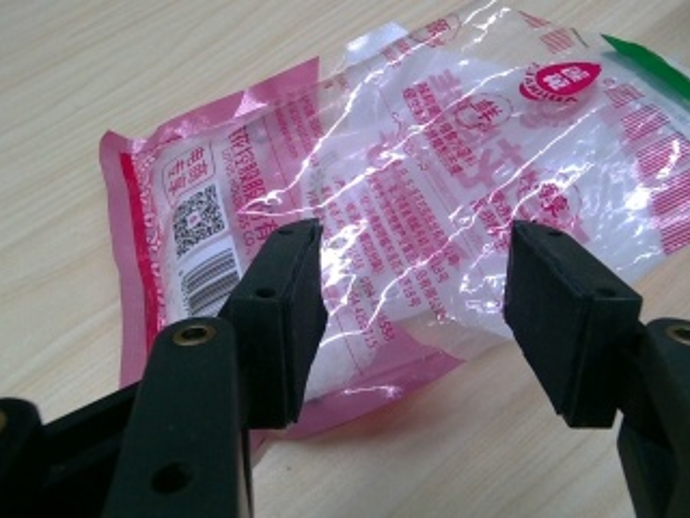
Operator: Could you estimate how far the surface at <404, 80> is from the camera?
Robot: about 0.18 meters
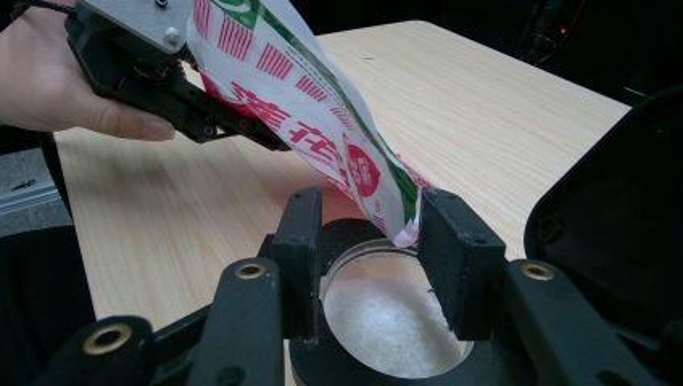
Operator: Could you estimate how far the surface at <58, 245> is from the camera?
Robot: about 0.32 meters
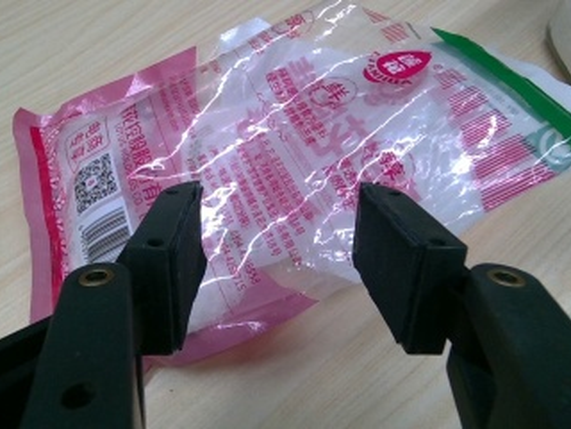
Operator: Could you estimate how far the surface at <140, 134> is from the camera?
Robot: about 0.16 meters
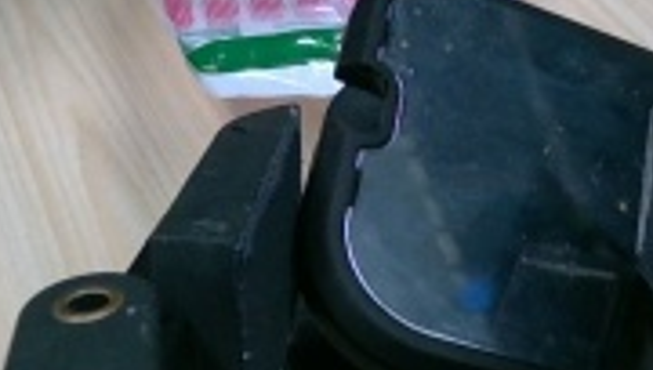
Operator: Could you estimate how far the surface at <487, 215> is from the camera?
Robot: about 0.11 meters
